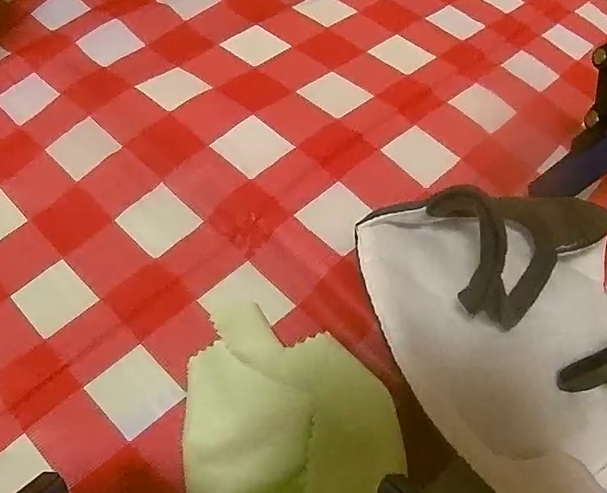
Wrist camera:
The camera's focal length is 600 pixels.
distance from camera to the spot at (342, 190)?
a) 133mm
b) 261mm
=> b)
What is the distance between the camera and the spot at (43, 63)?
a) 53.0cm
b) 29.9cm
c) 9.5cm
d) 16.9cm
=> b)
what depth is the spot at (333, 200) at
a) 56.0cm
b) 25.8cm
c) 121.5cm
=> b)
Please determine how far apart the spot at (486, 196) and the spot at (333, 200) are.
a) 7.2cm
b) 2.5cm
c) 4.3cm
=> a)
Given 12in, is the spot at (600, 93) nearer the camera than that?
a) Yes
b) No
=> a)
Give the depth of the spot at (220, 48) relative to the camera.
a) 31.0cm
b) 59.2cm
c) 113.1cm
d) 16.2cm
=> a)
